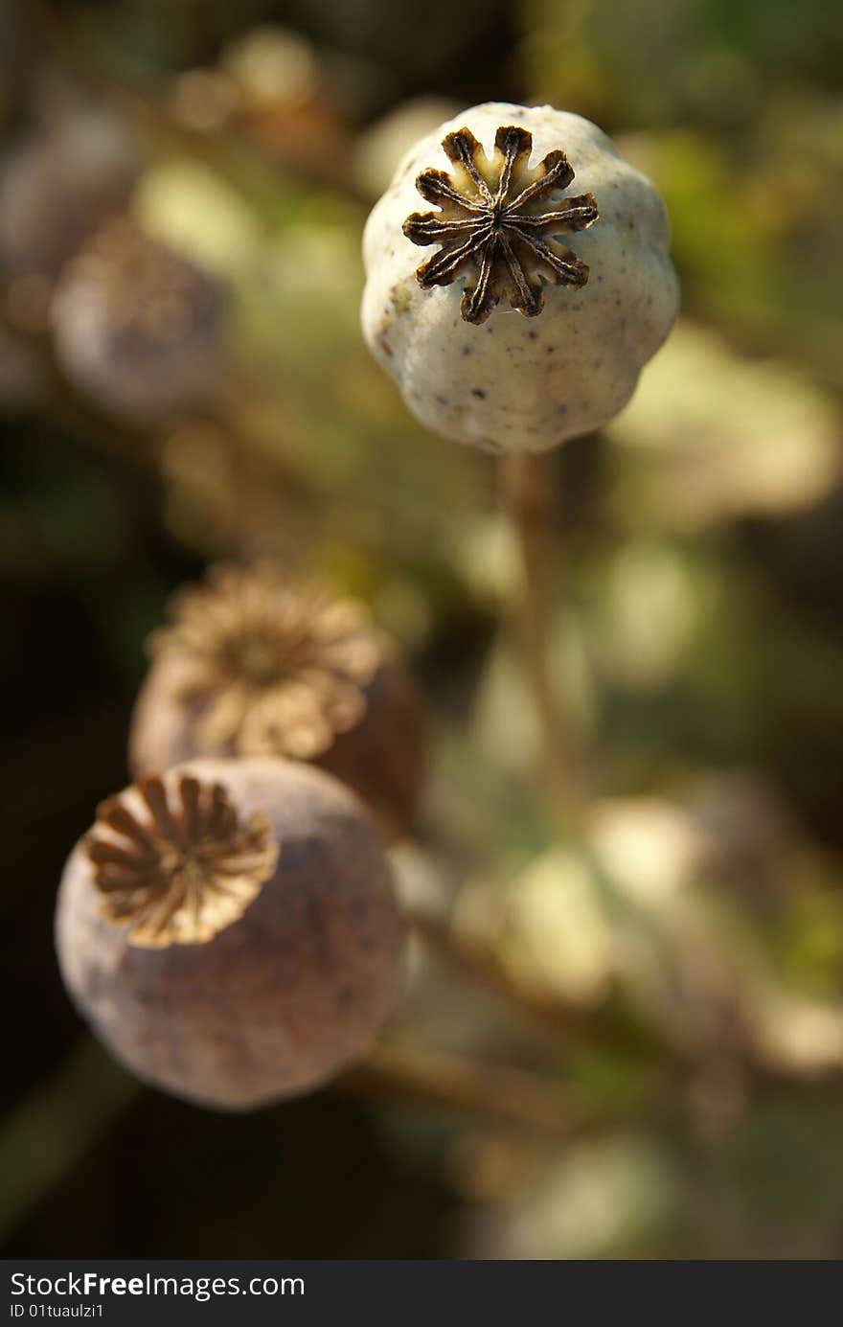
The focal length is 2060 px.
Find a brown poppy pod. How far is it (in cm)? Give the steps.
Pixel: (231, 929)
Opposite edges: (159, 778), (306, 1091)
Apparent size = √((306 − 159)² + (1091 − 778)²) = 346 px
Real size ≈ 4.0 cm
Depth = focal length × real size / apparent size = 2060 × 4.0 / 346 = 23.8 cm
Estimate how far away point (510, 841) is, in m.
0.402
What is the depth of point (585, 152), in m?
0.206
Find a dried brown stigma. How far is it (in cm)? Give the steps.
Pixel: (271, 662)
Opposite edges: (175, 620), (364, 705)
Apparent size = √((364 − 175)² + (705 − 620)²) = 207 px
Real size ≈ 2.8 cm
Depth = focal length × real size / apparent size = 2060 × 2.8 / 207 = 27.9 cm
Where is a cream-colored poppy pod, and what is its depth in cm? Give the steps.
Pixel: (516, 278)
Opposite edges: (509, 450), (525, 107)
Apparent size = √((525 − 509)² + (450 − 107)²) = 343 px
Real size ≈ 3.4 cm
Depth = focal length × real size / apparent size = 2060 × 3.4 / 343 = 20.4 cm
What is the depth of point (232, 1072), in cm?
24.1
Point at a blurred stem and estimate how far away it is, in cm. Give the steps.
Pixel: (536, 620)
Opposite edges: (520, 455), (566, 830)
Apparent size = √((566 − 520)² + (830 − 455)²) = 378 px
Real size ≈ 5.6 cm
Depth = focal length × real size / apparent size = 2060 × 5.6 / 378 = 30.5 cm
